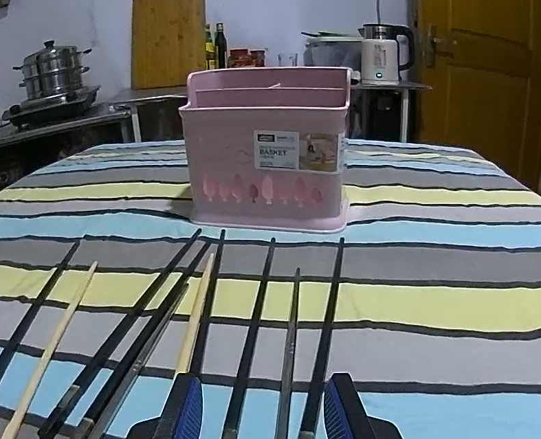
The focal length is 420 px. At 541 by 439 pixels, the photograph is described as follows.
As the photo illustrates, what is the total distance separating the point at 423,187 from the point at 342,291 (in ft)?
0.79

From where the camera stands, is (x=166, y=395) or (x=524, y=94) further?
(x=524, y=94)

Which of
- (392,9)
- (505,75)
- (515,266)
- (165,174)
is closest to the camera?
(515,266)

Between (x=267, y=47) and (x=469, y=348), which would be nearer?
(x=469, y=348)

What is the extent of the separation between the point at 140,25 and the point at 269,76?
149.4 centimetres

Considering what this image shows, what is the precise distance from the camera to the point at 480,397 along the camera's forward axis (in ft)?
0.61

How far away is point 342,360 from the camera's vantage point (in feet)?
0.72

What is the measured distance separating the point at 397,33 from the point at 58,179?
134.0 cm

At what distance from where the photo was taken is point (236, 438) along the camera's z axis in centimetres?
17.5

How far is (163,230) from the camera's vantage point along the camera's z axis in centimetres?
38.2

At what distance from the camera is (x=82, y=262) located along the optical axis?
0.33 metres

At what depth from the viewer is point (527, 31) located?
5.266 feet

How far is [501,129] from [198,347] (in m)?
1.99

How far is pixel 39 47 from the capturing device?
156.5 cm

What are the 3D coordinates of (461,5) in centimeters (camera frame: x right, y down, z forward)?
(80.5, -94.3, 151.3)

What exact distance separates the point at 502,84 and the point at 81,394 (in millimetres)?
2043

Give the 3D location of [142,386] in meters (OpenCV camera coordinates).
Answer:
(-0.068, 0.088, 0.206)

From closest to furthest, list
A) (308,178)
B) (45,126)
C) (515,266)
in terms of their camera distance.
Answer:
(515,266)
(308,178)
(45,126)

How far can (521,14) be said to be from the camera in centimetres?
156.7

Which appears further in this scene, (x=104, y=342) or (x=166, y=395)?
(x=104, y=342)

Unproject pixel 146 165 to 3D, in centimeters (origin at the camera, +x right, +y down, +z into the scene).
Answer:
(-17.1, -7.8, 56.8)

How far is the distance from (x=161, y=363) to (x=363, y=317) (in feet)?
0.41

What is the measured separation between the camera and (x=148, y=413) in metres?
0.19
